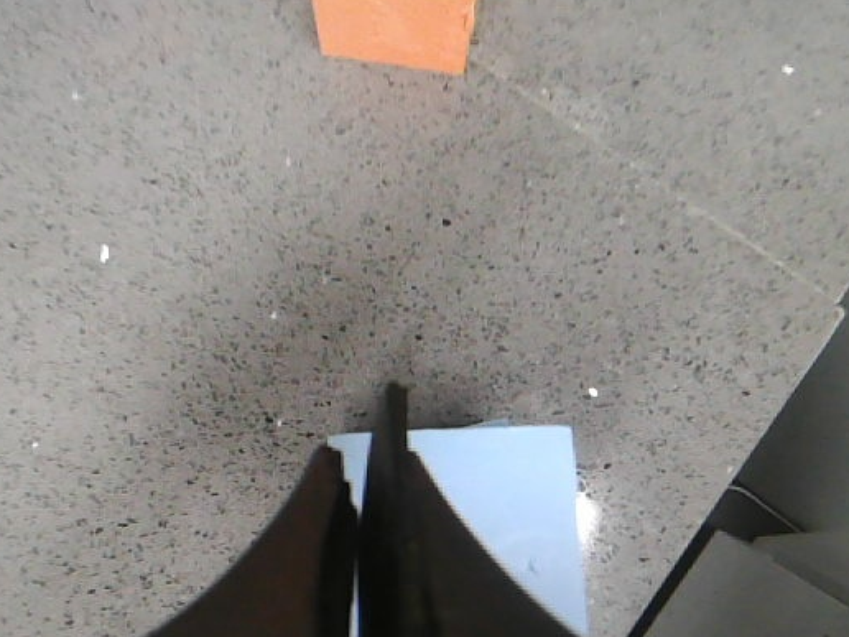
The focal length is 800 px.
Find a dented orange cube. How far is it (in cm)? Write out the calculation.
Position in the image: (407, 15)
Edges: (316, 19), (473, 19)
Size in the image = 473 − 316 = 157 px
Physical size ≈ 6.0 cm
Depth = focal length × physical size ÷ size in the image = 800 × 6.0 ÷ 157 = 30.6 cm
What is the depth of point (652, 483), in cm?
29.8
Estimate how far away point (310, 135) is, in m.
0.33
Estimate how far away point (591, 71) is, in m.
0.33
